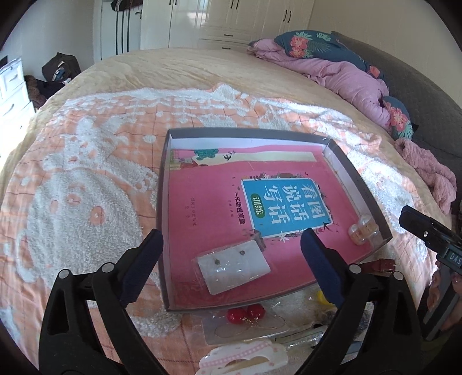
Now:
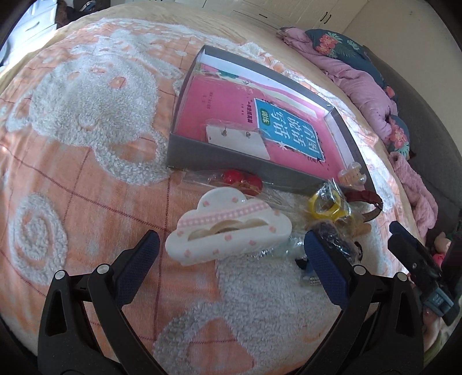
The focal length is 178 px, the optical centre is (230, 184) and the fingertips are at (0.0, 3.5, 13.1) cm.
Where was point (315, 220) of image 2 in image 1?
[324, 311]
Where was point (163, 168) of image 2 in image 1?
[172, 316]
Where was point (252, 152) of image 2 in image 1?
[251, 272]
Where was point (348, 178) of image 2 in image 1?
[360, 232]
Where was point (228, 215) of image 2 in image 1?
[236, 356]
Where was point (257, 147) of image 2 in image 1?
[255, 263]
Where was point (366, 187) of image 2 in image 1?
[381, 233]
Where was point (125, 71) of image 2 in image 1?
[99, 197]
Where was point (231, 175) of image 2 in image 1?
[233, 314]
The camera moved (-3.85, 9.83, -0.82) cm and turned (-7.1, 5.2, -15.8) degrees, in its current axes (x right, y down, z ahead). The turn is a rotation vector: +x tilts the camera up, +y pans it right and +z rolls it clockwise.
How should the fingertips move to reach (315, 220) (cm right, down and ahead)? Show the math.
In image 1: (324, 311)
Lens distortion: too large to triangulate
Depth ~ 16.7 cm
Right of the camera ~ 8.8 cm
Down from the camera ~ 3.8 cm
Offset = (right, down, depth) - fingertips = (8.8, 3.8, 16.7) - (0.0, 3.5, 13.1) = (8.8, 0.3, 3.6) cm
Between the fingers? no
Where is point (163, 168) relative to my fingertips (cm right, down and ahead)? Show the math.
In image 1: (172, 316)
Lens distortion: too large to triangulate
Depth ~ 13.7 cm
Right of the camera ~ -5.5 cm
Down from the camera ~ -1.2 cm
Offset = (right, down, depth) - fingertips = (-5.5, -1.2, 13.7) - (0.0, 3.5, 13.1) = (-5.5, -4.7, 0.6) cm
Between the fingers? no
